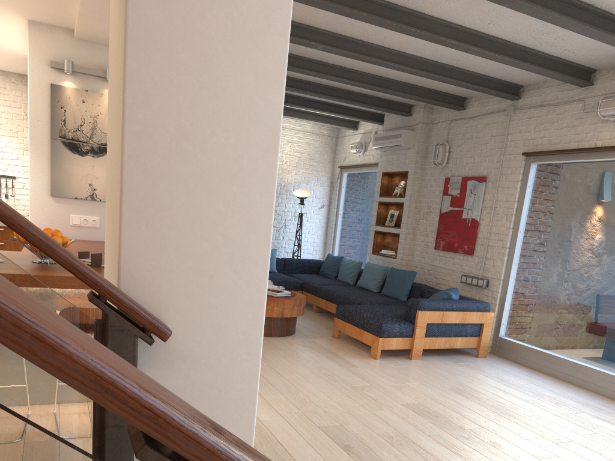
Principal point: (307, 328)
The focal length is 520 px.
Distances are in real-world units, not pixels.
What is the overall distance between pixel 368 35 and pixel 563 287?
3164 mm

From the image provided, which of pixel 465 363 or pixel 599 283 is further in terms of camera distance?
pixel 465 363

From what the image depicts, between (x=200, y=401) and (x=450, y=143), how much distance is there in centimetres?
630

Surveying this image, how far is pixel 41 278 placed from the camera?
9.49 ft

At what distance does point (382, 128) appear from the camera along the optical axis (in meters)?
8.33

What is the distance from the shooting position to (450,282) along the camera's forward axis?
22.6 ft

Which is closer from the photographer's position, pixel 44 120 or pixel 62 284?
pixel 62 284

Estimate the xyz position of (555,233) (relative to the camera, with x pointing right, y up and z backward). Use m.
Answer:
(2.63, 1.00, -5.57)

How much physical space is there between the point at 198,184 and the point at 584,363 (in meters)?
4.93

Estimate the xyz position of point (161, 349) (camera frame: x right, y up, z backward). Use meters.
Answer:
(-0.43, -0.06, -1.55)

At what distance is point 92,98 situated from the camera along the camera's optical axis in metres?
4.94

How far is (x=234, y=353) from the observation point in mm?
1657

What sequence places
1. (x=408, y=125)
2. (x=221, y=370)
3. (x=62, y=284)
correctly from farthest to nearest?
1. (x=408, y=125)
2. (x=62, y=284)
3. (x=221, y=370)

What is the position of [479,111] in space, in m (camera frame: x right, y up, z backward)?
(2.11, 2.66, -6.43)

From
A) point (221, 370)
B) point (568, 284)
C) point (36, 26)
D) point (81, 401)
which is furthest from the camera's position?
point (568, 284)

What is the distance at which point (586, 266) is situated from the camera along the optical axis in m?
5.24

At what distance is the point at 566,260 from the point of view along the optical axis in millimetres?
5448

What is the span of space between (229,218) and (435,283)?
597 centimetres

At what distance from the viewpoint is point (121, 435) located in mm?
1466

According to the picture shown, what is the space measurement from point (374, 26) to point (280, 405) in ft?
11.0

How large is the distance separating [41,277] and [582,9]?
403 cm

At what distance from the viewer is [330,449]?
3.23 meters
